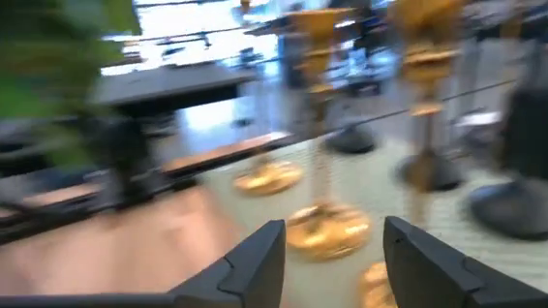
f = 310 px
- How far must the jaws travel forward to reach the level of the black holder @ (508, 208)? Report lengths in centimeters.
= 11.3
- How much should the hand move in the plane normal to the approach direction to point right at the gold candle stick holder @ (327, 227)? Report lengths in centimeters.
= 0.5 right, 6.3 down
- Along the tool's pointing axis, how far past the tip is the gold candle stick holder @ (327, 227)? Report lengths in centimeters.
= 11.2
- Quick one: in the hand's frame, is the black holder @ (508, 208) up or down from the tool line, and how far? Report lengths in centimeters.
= 4.8 down
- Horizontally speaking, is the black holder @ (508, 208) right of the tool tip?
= yes
